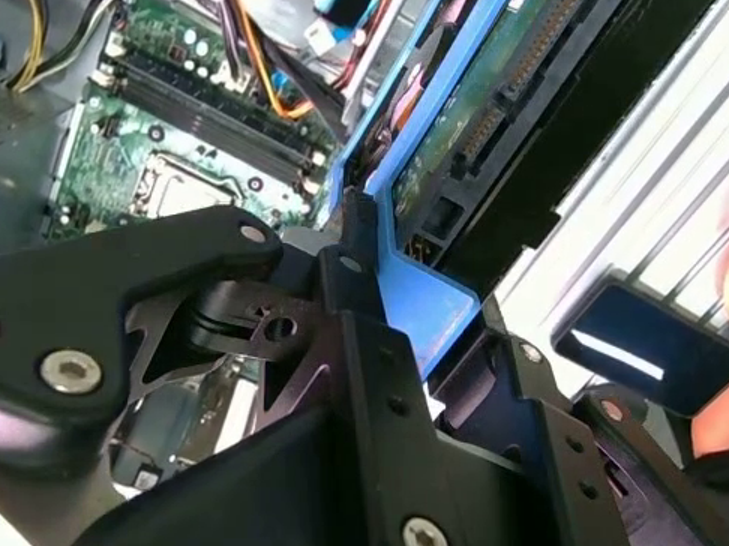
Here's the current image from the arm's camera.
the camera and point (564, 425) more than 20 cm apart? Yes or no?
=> no
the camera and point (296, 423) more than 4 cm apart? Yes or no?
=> yes
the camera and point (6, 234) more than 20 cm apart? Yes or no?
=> yes
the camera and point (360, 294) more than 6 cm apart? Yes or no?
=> yes
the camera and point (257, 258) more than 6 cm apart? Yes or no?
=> yes
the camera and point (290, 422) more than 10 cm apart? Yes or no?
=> no
